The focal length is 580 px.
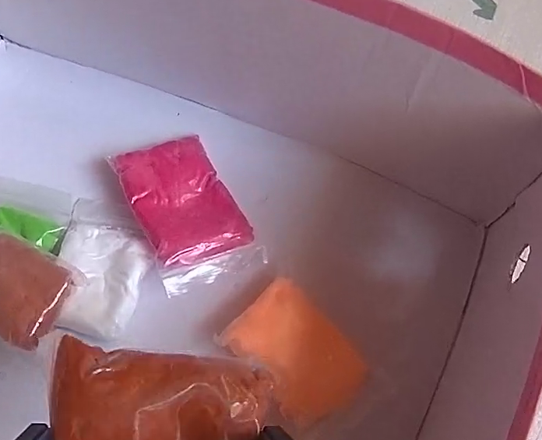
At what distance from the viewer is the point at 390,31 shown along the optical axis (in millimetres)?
193

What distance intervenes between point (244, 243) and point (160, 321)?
1.92 inches

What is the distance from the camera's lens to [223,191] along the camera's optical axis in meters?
0.254

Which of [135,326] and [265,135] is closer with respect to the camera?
[135,326]

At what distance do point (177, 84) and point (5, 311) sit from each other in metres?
0.136

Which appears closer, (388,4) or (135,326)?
(388,4)

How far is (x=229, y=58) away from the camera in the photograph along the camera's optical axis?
0.243 meters

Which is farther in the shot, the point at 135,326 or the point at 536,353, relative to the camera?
the point at 135,326

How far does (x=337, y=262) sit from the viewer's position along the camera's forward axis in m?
0.257

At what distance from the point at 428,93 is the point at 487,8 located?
0.172 meters

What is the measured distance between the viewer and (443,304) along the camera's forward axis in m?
0.254

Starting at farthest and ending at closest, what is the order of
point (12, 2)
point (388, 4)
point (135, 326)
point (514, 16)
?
point (514, 16) → point (12, 2) → point (135, 326) → point (388, 4)

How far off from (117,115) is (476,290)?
19.0cm

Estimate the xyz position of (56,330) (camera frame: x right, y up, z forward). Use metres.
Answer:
(-0.090, -0.046, 0.229)

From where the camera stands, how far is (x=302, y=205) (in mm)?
267

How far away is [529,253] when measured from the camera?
0.204m

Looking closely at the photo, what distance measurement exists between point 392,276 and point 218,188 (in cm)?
8.7

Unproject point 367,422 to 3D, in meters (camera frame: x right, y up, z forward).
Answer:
(0.043, -0.083, 0.230)

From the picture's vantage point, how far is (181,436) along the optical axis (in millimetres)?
121

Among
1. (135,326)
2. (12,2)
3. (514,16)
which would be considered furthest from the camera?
(514,16)

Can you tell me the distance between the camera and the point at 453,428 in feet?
0.638

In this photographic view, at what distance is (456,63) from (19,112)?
0.690ft

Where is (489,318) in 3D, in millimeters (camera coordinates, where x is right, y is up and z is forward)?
(89, -36, 218)
